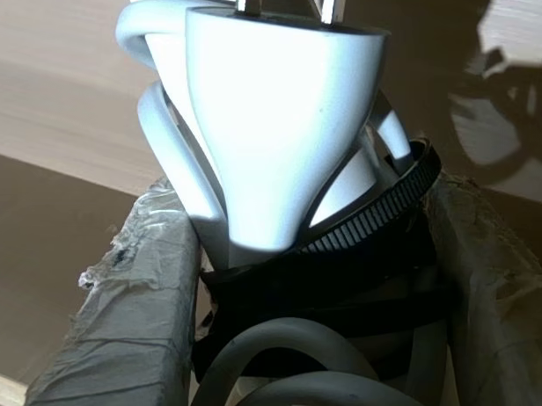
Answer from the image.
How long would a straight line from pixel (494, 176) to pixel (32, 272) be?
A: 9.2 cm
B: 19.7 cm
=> B
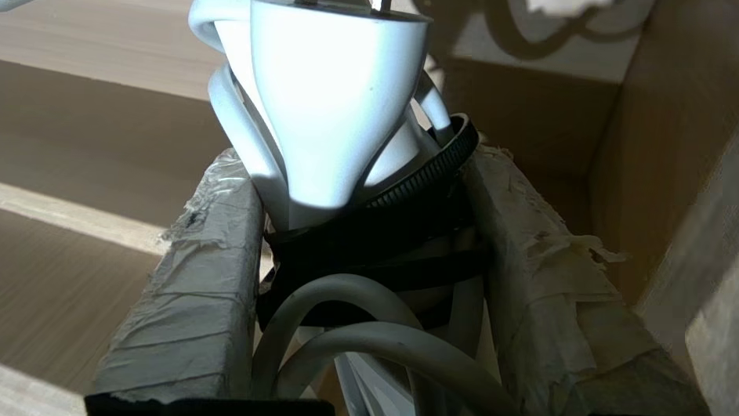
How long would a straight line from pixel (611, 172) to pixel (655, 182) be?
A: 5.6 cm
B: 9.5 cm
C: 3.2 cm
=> A
